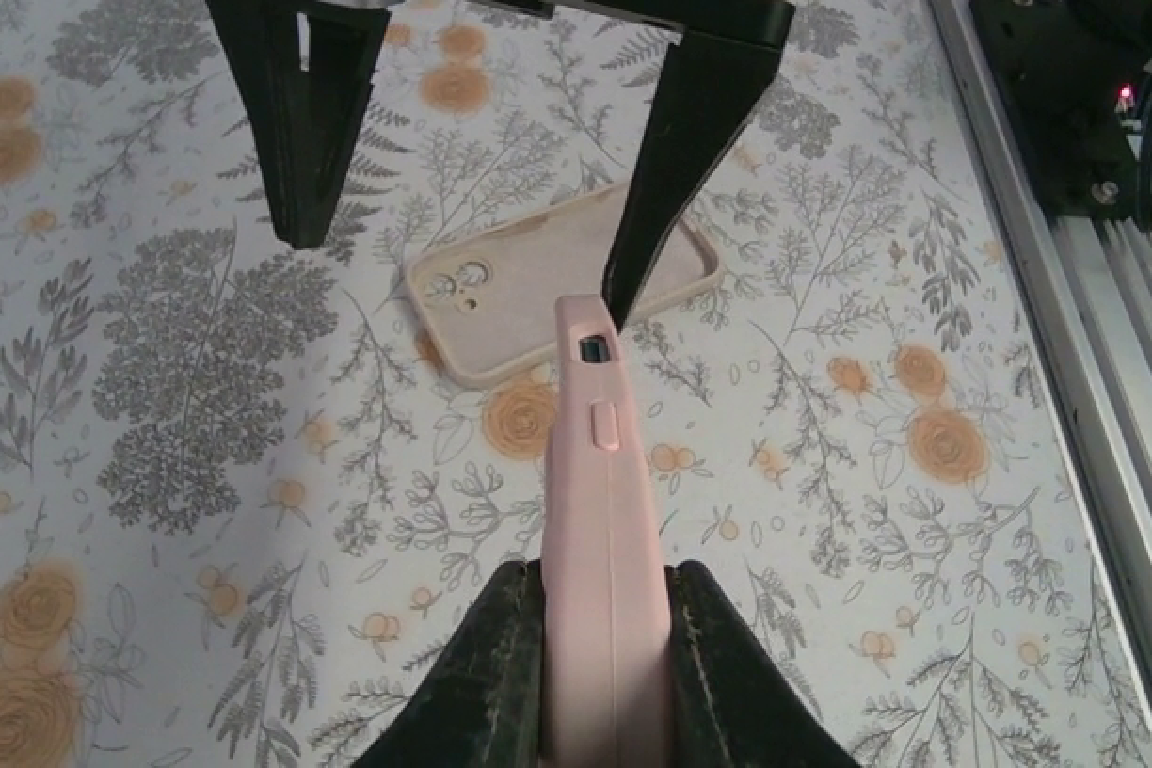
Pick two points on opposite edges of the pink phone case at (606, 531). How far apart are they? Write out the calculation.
True span ≈ 1.2 cm
Endpoints: (544, 531), (657, 531)
Apparent span = 657 − 544 = 113 px
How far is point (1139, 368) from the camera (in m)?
0.428
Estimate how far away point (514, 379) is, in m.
0.383
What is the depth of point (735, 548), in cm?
35.3
